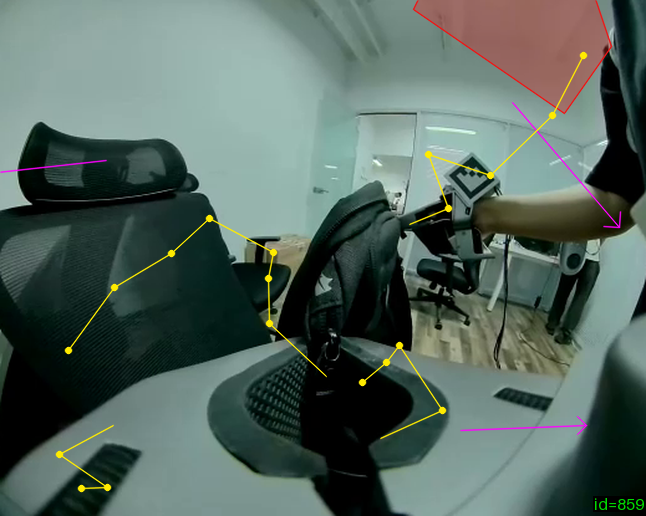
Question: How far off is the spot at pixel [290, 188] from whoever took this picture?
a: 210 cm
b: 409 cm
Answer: a: 210 cm

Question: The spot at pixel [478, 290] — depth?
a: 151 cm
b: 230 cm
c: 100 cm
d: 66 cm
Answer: b: 230 cm

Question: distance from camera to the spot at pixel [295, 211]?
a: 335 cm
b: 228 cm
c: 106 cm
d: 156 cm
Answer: b: 228 cm

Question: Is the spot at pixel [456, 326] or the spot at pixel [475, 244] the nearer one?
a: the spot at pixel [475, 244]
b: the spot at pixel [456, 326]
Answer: a: the spot at pixel [475, 244]

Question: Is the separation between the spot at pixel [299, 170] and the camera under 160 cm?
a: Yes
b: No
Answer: b: No

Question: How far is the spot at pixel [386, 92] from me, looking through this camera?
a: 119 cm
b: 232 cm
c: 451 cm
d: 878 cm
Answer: b: 232 cm

